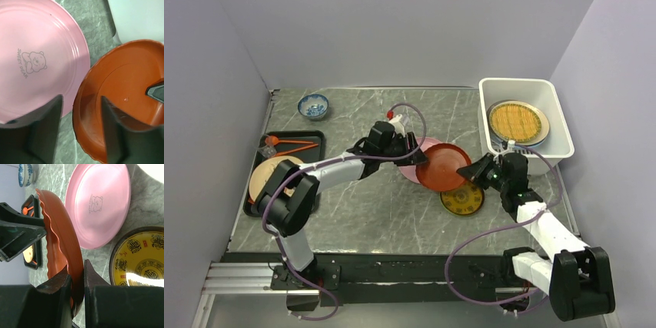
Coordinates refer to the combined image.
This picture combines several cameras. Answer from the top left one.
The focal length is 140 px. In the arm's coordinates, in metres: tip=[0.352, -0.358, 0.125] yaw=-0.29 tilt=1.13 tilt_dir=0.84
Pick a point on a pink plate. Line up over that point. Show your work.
Pink plate: at (22, 57)
Spot straight below the gripper: (80, 98)
Gap right in the image ≈ -0.036 m
Gap up in the image ≈ 0.059 m
Image right, in the arm's axes = (cos(yaw), sin(yaw)) = (cos(-0.29), sin(-0.29)) = (0.958, -0.286)
Image up, in the arm's axes = (-sin(yaw), cos(yaw)) = (0.286, 0.958)
Move = gap right × image right + gap up × image up = -0.036 × (0.958, -0.286) + 0.059 × (0.286, 0.958) = (-0.018, 0.067) m
Goal = tip + move = (0.352, -0.358) + (-0.018, 0.067) = (0.334, -0.291) m
Length of the move = √((-0.018)² + 0.067²) = 0.069 m
Lined up to begin with (within 0.02 m)? 0.069 ≥ 0.02, so no
